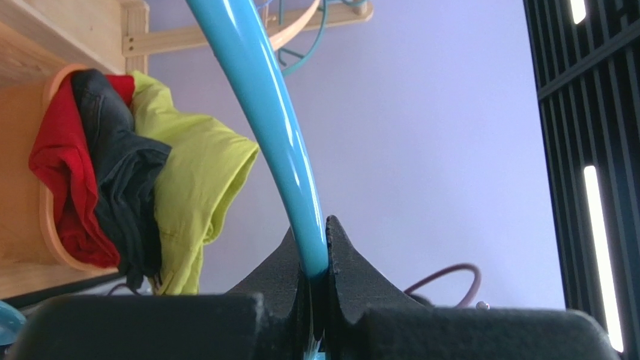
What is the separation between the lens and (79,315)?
33 mm

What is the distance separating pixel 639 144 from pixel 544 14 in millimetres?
1297

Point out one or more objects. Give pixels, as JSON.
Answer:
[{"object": "blue hanger", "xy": [265, 101]}]

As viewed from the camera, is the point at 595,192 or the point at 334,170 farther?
the point at 595,192

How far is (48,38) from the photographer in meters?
0.649

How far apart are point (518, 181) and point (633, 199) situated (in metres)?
1.831

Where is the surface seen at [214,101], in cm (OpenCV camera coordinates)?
(-25.1, -18.6, 92.4)

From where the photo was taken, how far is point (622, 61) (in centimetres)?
213.8

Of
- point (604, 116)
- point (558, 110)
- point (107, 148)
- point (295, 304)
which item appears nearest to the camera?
point (295, 304)

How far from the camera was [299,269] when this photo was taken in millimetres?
97

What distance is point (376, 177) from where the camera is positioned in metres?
0.874

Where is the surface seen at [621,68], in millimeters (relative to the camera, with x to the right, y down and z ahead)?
(1686, -624, 2148)

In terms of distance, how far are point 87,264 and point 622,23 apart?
267.8 cm

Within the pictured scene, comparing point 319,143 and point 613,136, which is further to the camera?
point 613,136

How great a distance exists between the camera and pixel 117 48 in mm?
879

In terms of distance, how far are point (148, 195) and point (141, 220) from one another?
0.109 ft

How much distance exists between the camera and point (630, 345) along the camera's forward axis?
234.9 cm

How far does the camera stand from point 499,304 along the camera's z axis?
2.729ft
